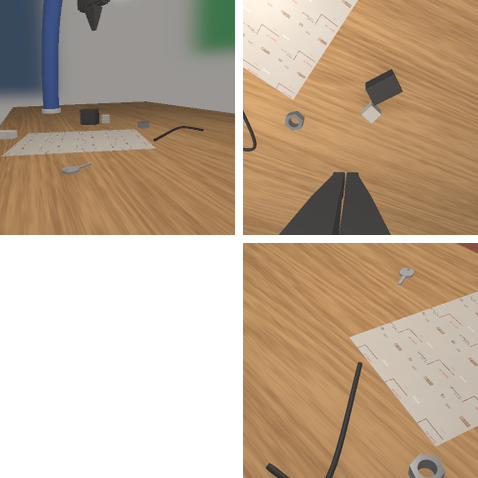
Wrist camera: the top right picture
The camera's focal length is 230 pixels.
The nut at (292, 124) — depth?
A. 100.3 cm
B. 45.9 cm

B

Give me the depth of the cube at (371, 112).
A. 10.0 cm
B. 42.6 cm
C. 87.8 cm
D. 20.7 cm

B

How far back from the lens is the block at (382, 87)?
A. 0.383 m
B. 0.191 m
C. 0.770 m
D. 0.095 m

A

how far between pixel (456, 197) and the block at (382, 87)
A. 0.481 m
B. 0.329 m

B

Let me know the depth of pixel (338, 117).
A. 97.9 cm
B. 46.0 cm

B

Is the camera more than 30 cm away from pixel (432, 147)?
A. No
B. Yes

B

